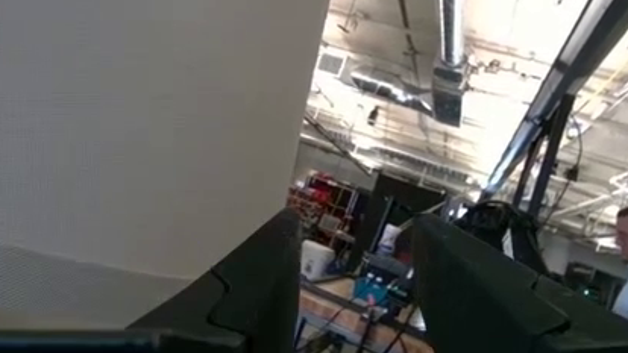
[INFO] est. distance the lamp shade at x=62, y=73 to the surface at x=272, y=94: 0.08 m.
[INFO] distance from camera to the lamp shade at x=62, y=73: 0.13 m.
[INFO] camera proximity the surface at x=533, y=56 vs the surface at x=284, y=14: The surface at x=284, y=14.
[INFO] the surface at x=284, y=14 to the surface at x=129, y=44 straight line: 0.07 m.
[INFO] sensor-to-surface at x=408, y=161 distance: 5.24 m.
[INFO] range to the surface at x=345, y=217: 4.88 m.
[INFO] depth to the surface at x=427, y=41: 4.60 m.
